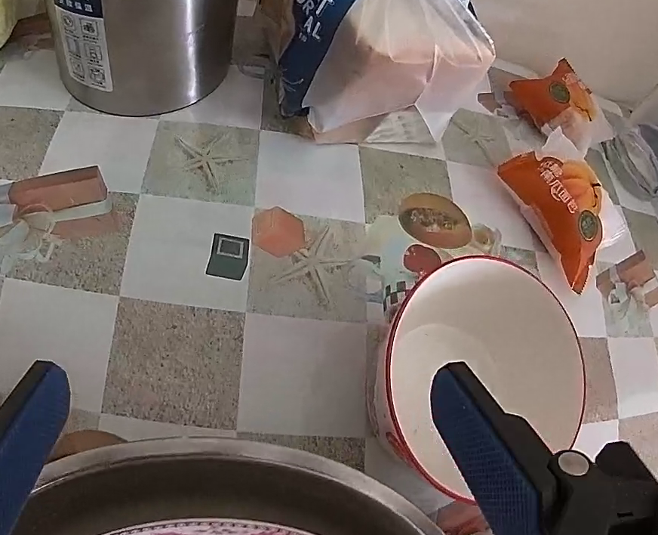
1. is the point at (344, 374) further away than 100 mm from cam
Yes
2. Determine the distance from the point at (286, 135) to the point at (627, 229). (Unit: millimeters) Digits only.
307
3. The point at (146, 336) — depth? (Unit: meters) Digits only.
0.212
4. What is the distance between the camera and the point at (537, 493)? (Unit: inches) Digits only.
2.7
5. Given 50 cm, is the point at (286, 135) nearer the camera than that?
Yes
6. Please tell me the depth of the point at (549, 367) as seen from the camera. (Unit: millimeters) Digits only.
217
